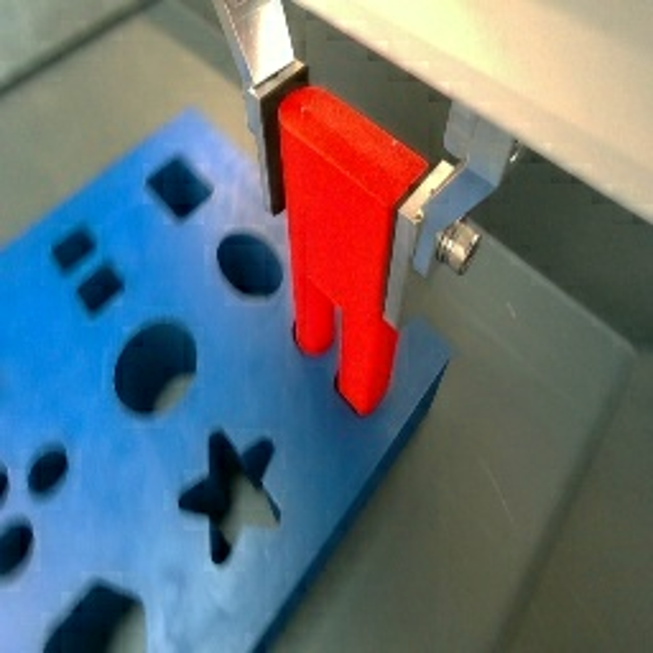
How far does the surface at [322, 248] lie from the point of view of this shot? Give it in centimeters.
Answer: 14.2 centimeters
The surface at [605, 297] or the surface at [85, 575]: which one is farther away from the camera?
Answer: the surface at [605, 297]
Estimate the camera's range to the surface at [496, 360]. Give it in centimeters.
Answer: 26.0 centimeters
